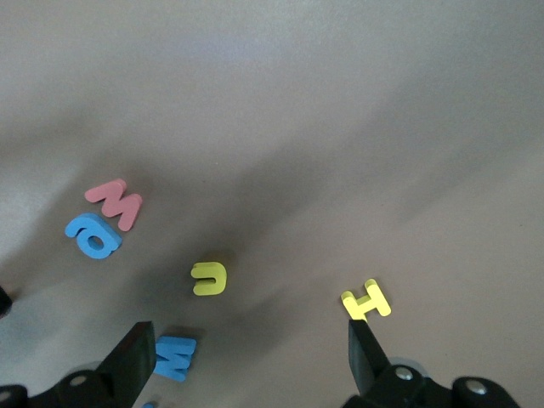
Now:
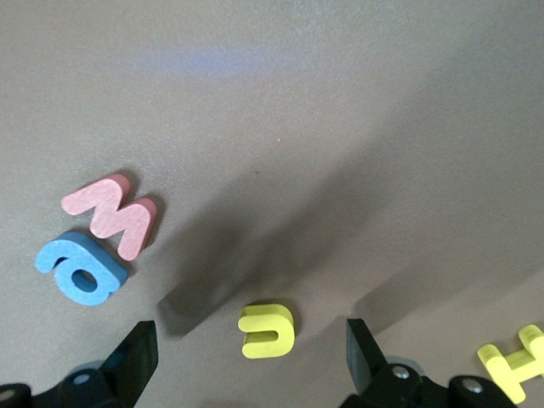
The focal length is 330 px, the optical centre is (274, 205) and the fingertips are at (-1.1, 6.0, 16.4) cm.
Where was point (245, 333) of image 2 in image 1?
[195, 279]
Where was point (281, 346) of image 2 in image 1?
[217, 287]
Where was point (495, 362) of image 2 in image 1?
[348, 300]
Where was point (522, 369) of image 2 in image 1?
[364, 304]
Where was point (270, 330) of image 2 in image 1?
[211, 277]
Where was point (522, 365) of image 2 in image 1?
[364, 302]
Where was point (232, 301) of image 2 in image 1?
[188, 257]
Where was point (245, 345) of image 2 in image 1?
[195, 286]
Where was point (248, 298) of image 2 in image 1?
[199, 257]
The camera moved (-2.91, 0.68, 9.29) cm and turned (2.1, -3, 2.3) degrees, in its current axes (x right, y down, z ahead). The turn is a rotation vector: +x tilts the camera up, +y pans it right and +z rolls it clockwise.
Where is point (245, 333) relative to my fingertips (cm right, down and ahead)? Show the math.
Same point in image 1: (195, 279)
Lens distortion: small
With the camera's turn undone = (195, 279) rotated by (-2.1, 3, -2.3) degrees = (216, 294)
Parallax in y = 294 - 333 = -39 px
Pixels from centre = 294 - 205 = 89 px
Depth = (focal length * move down - pixels from centre * move ahead) / parallax = (330 * 0.68 - 89 * 9.29) / (-39) = (224.4 - 826.81) / (-39) = -602.41 / (-39) = 15.4 cm
Right of the camera = (x - centre x) * depth / focal length = (245 - 274) * 15.4 / 330 = -1.4 cm
Down from the camera = (y - centre y) * depth / focal length = (333 - 205) * 15.4 / 330 = 6.0 cm
From the fingertips = (right, down, depth) - fingertips = (-1.4, 6.0, 15.4) - (-1.1, 6.0, 16.4) = (-0.3, 0.0, -1.0) cm
Is that point where the fingertips would close? yes
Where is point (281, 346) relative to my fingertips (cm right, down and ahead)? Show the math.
Same point in image 1: (217, 287)
Lens distortion: small
With the camera's turn undone = (217, 287) rotated by (-2.1, 3, -2.3) degrees = (238, 301)
Parallax in y = 301 - 346 = -45 px
Pixels from centre = 301 - 205 = 96 px
Depth = (focal length * move down - pixels from centre * move ahead) / parallax = (330 * 0.68 - 96 * 9.29) / (-45) = (224.4 - 891.84) / (-45) = -667.44 / (-45) = 14.8 cm
Right of the camera = (x - centre x) * depth / focal length = (281 - 274) * 14.8 / 330 = 0.3 cm
Down from the camera = (y - centre y) * depth / focal length = (346 - 205) * 14.8 / 330 = 6.3 cm
From the fingertips = (right, down, depth) - fingertips = (0.3, 6.3, 14.8) - (-1.1, 6.0, 16.4) = (1.4, 0.3, -1.6) cm
Is that point where the fingertips would close? yes
